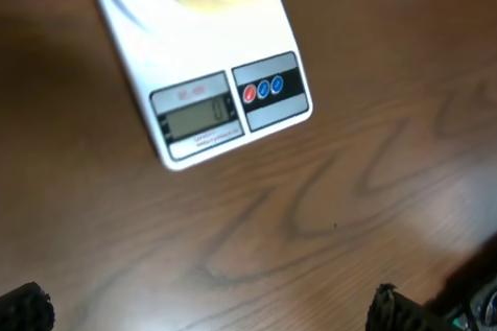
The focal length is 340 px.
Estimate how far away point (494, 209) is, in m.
0.43
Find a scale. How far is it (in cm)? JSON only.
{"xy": [210, 53], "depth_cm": 26.9}
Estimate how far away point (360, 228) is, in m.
0.35
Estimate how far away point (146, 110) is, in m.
0.25
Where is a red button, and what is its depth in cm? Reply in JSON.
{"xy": [250, 90], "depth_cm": 28.6}
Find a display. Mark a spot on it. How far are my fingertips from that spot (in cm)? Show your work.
Where the fingertips would meet: pixel (211, 308), depth: about 9.5 cm
Display: pixel (206, 114), depth: about 27.2 cm
Forward = object depth - fingertip depth = 27.2 - 9.5 = 17.7 cm
Right of the fingertips: about -0.6 cm
Down from the fingertips: about -9.3 cm
Total distance = sqrt(forward^2 + right^2 + down^2) = sqrt(17.7^2 + (-0.6)^2 + (-9.3)^2) = 20.0 cm
